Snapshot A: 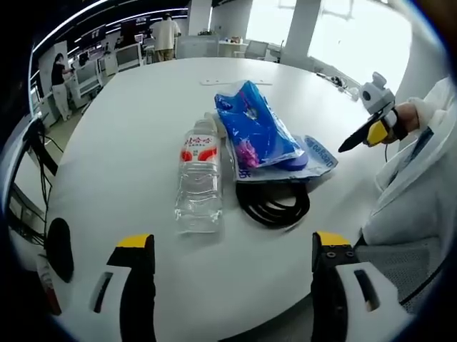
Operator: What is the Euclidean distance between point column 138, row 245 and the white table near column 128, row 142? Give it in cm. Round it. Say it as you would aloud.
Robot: twenty-four centimetres
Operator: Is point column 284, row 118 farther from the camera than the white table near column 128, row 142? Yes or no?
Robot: yes
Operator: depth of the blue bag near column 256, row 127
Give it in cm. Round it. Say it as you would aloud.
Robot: twenty centimetres
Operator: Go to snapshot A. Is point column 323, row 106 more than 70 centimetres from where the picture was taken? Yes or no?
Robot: no
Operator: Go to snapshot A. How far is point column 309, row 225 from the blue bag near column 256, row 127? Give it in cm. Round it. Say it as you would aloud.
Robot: sixteen centimetres
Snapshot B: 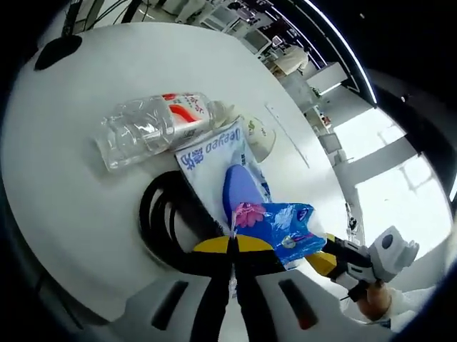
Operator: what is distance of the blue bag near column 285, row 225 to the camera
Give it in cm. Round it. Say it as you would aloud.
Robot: fifteen centimetres
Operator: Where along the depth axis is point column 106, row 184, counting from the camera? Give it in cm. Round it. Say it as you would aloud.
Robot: ten centimetres
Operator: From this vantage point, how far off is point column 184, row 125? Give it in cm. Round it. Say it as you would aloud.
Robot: thirteen centimetres
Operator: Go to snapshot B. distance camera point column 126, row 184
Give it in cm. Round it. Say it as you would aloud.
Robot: twelve centimetres
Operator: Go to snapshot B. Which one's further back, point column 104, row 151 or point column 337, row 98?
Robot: point column 337, row 98
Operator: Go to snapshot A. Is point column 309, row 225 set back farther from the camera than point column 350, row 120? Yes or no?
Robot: no
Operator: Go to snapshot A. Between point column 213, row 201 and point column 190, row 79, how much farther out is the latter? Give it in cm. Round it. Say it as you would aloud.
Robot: thirty-two centimetres
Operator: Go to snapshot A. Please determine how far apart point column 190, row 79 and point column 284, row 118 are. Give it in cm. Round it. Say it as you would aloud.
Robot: thirty-seven centimetres
